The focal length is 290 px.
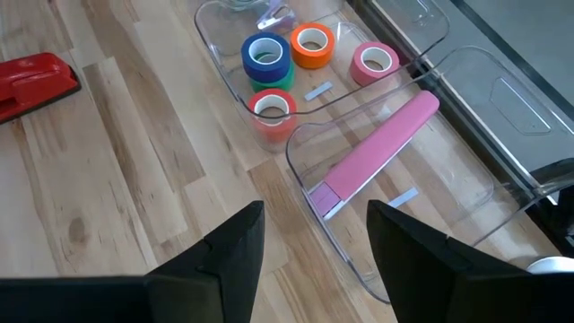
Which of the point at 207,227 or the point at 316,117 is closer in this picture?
the point at 207,227

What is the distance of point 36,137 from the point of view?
36.4 centimetres

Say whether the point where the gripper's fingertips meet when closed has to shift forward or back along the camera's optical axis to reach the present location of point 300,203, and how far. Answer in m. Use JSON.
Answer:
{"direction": "forward", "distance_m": 0.239}

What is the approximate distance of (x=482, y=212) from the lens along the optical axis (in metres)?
0.351

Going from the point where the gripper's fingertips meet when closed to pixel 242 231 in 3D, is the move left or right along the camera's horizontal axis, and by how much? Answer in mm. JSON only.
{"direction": "left", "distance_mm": 24}

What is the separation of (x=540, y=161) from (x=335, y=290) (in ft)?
0.897

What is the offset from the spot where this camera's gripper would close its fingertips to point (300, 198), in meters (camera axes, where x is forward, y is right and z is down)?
(0.241, 0.000, 0.025)

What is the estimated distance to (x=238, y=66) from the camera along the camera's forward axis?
0.418m

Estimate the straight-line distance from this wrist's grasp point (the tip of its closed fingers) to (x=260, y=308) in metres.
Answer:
0.241

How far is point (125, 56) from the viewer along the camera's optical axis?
416 millimetres

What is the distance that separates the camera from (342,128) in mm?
387

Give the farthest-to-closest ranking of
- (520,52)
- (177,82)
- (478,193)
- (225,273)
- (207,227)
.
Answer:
(520,52)
(177,82)
(478,193)
(207,227)
(225,273)

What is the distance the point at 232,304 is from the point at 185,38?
1.473 ft

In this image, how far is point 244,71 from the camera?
0.415 metres

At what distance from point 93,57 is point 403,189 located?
18.13 inches

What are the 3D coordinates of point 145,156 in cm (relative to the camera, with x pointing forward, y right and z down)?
(36.2, -18.0, -0.7)

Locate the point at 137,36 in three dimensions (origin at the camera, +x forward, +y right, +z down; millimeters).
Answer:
(430, -227, -187)

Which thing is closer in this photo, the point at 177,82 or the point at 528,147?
the point at 528,147

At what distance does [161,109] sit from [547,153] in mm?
460

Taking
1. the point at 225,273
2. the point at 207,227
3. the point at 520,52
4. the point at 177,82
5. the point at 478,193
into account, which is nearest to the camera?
the point at 225,273

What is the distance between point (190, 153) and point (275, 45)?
17.5 cm

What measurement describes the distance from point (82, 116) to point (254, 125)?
0.741 ft

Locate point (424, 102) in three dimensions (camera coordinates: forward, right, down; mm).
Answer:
(309, 142, -63)

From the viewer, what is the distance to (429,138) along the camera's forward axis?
386 mm

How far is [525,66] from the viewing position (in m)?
1.494

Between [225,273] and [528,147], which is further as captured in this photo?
[528,147]

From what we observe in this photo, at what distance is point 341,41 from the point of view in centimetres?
44.1
